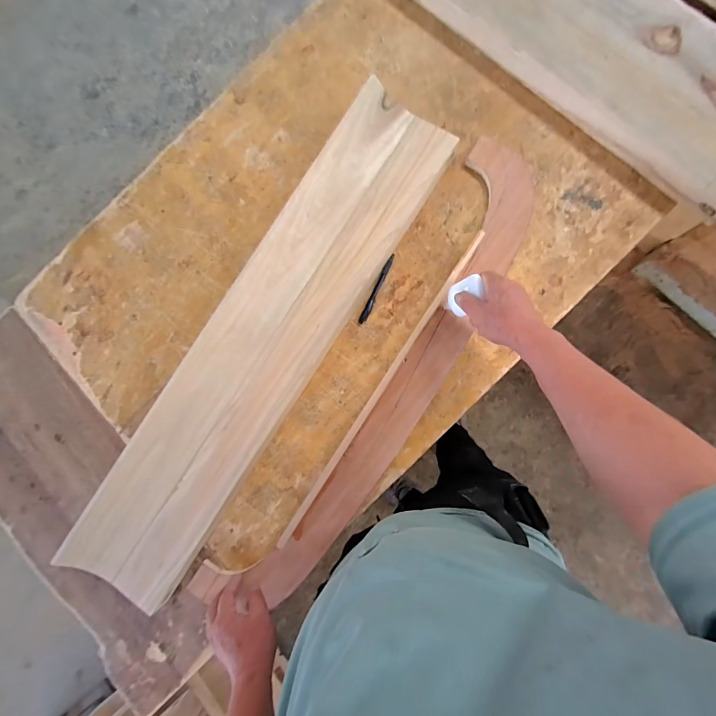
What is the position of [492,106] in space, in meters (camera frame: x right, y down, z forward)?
(0.239, -0.449, 0.645)

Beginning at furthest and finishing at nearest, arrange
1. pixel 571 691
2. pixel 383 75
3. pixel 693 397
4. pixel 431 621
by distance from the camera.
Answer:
pixel 693 397 > pixel 383 75 > pixel 431 621 > pixel 571 691

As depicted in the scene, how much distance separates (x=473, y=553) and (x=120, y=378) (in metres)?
0.640

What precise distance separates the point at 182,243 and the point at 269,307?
250mm

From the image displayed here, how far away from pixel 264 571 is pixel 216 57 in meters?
2.055

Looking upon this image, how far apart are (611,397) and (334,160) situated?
0.513 metres

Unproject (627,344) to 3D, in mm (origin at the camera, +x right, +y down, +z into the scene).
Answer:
(971, -48, 1301)

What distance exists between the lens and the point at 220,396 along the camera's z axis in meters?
0.575

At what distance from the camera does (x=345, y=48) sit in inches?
27.24

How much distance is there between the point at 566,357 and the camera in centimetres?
39.5

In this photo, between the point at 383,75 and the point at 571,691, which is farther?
the point at 383,75

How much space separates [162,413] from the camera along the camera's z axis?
56.9 centimetres

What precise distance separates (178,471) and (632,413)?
618 millimetres

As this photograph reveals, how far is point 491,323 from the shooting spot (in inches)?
17.98

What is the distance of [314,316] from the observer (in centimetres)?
58.3

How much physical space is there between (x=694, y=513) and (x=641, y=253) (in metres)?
1.446

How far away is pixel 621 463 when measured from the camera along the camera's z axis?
324mm

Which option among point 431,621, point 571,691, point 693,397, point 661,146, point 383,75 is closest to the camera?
point 571,691

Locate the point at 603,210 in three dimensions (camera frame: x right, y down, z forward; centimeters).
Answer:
(41.1, -24.7, 60.5)

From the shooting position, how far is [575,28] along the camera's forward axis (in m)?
0.597

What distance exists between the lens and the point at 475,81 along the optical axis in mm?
652

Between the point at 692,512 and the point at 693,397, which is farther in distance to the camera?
the point at 693,397

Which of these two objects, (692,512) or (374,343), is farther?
(374,343)
